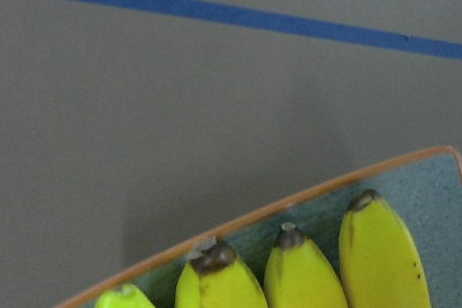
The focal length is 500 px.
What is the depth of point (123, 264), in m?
0.245
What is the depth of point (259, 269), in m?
0.211
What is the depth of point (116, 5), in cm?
24.8
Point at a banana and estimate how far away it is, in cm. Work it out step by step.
Pixel: (381, 270)
Opposite edges: (350, 304), (427, 284)
Size in pixels = √((427 − 350)² + (304 − 284)²) = 80 px
Actual size ≈ 3.4 cm
Distance from the camera = focal length × actual size / size in pixels = 500 × 3.4 / 80 = 21.2 cm
